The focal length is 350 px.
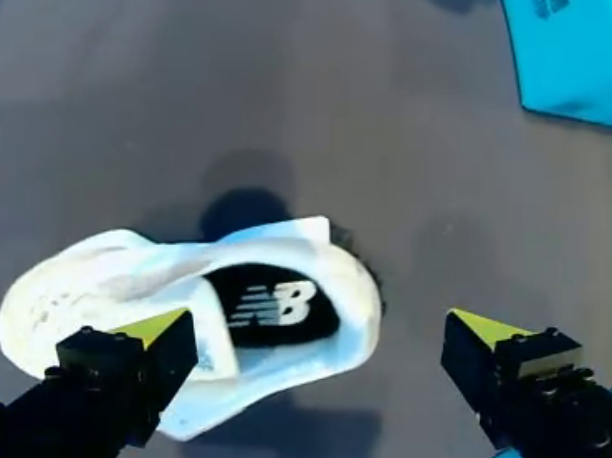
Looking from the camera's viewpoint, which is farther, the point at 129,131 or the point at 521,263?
the point at 521,263

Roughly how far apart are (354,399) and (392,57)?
0.299 m

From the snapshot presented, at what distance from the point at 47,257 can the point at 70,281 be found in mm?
86

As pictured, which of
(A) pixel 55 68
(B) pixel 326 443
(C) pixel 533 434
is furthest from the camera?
(B) pixel 326 443

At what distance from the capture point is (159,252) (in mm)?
186

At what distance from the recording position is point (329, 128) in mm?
260

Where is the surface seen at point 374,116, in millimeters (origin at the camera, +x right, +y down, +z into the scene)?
(55, -89, 265)

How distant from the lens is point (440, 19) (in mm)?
266

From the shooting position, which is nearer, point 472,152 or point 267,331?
point 267,331

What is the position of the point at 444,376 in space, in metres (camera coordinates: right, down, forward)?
(0.128, 0.143, 0.293)

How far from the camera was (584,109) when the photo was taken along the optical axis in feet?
0.835

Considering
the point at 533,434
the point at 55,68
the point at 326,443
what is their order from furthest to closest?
the point at 326,443, the point at 55,68, the point at 533,434

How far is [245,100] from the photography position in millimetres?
250

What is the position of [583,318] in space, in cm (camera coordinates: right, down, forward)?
(33.6, 12.3, 32.0)

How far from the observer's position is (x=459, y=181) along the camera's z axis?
0.279 metres

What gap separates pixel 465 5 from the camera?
0.269m

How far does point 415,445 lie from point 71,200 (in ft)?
1.282

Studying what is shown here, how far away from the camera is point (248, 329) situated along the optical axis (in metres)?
0.224

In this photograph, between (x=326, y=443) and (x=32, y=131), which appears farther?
(x=326, y=443)

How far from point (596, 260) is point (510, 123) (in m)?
0.217

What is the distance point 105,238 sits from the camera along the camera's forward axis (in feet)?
0.747

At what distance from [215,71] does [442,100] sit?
19.3 cm

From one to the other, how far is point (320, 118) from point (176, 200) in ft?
0.417
